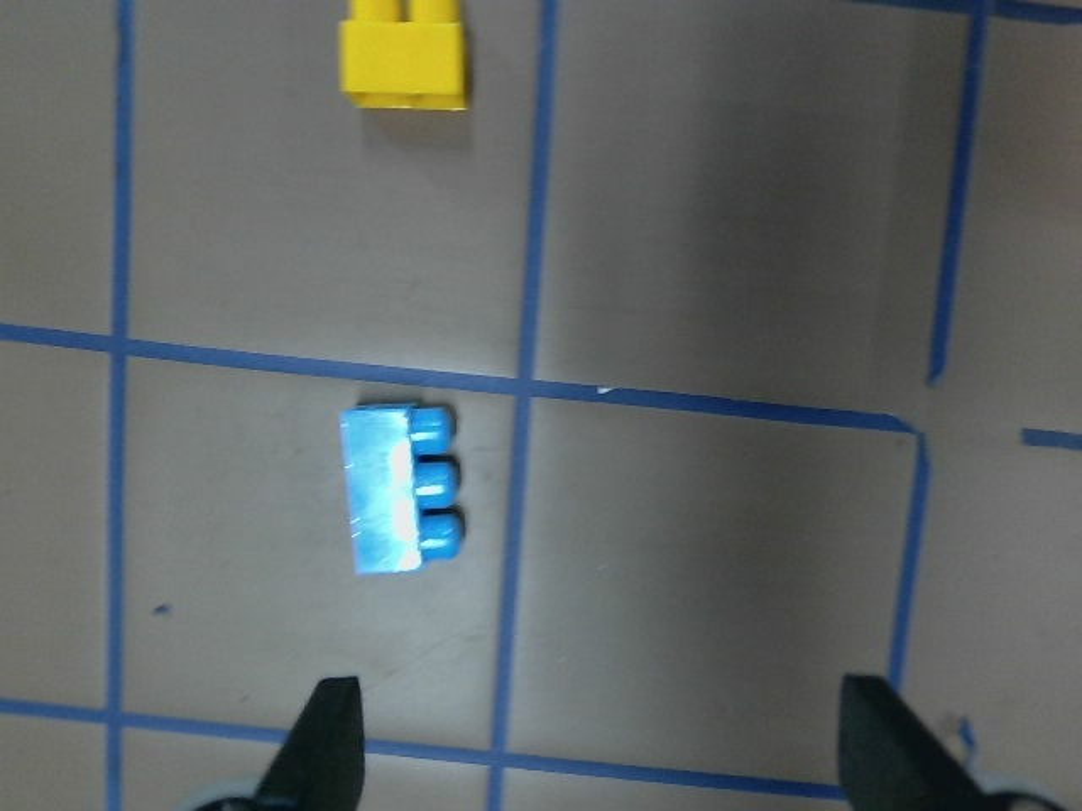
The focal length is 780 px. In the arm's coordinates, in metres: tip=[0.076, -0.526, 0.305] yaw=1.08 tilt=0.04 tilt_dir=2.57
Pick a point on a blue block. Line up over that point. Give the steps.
Blue block: at (396, 482)
Where the gripper would land: (568, 468)
Offset right in the picture: about -0.098 m
Offset up in the picture: about -0.001 m
Picture right, in the arm's axes = (cos(yaw), sin(yaw)) = (cos(1.08), sin(1.08)) = (0.471, 0.882)
Picture up, in the arm's axes = (-sin(yaw), cos(yaw)) = (-0.882, 0.471)
Move = offset right * picture right + offset up * picture up = -0.098 * (0.471, 0.882) + (-0.001) * (-0.882, 0.471) = (-0.045, -0.087) m
Target = tip + move = (0.076, -0.526) + (-0.045, -0.087) = (0.031, -0.613) m
Distance to move = sqrt((-0.045)^2 + (-0.087)^2) = 0.098 m
Lined up already (within 0.02 m)? 0.098 >= 0.02, so no
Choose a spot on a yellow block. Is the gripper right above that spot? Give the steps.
Yellow block: at (396, 63)
Where the gripper would land: (568, 468)
Offset right in the picture: about -0.087 m
Offset up in the picture: about 0.223 m
Picture right, in the arm's axes = (cos(yaw), sin(yaw)) = (cos(1.08), sin(1.08)) = (0.471, 0.882)
Picture up, in the arm's axes = (-sin(yaw), cos(yaw)) = (-0.882, 0.471)
Move = offset right * picture right + offset up * picture up = -0.087 * (0.471, 0.882) + 0.223 * (-0.882, 0.471) = (-0.238, 0.028) m
Target = tip + move = (0.076, -0.526) + (-0.238, 0.028) = (-0.162, -0.498) m
Distance to move = sqrt((-0.238)^2 + 0.028^2) = 0.240 m
Lined up (within 0.02 m)? 0.240 >= 0.02, so no
